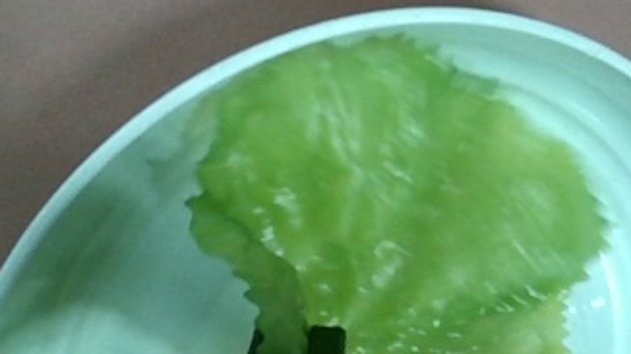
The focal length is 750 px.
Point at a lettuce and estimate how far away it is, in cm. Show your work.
Pixel: (397, 223)
Edges: (197, 190), (587, 274)
Size in pixels = sqrt((587 - 197)^2 + (274 - 190)^2) = 399 px
Real size: about 9.0 cm
Distance from the camera = focal length * real size / size in pixels = 750 * 9.0 / 399 = 16.9 cm
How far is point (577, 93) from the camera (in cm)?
17.1
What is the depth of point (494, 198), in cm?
16.5
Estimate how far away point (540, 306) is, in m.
0.168
